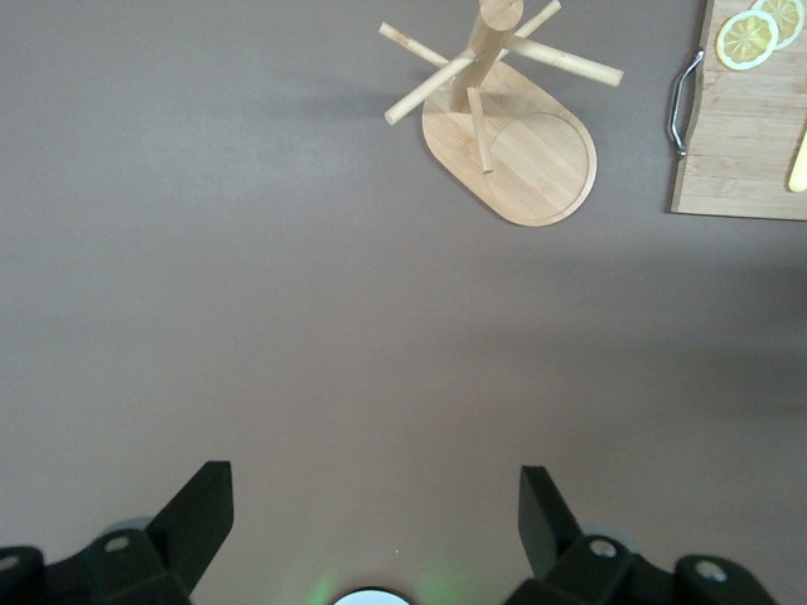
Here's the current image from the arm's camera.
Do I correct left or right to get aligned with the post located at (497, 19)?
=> right
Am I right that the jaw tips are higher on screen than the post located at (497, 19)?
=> no
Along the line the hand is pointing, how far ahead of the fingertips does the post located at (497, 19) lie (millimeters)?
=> 131
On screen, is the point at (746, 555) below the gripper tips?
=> yes
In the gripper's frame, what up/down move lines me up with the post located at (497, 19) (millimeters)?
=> 216 up
